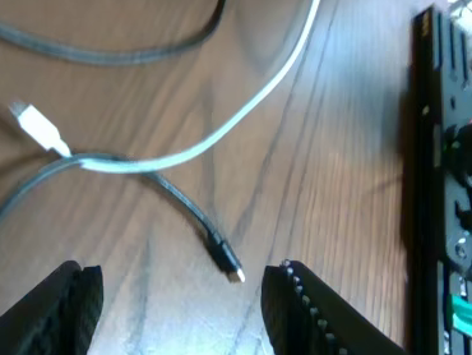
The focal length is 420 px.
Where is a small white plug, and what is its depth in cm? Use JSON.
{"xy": [35, 124], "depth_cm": 21.3}
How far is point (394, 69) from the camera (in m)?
0.41
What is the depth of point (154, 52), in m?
0.27
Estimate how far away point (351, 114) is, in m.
0.35
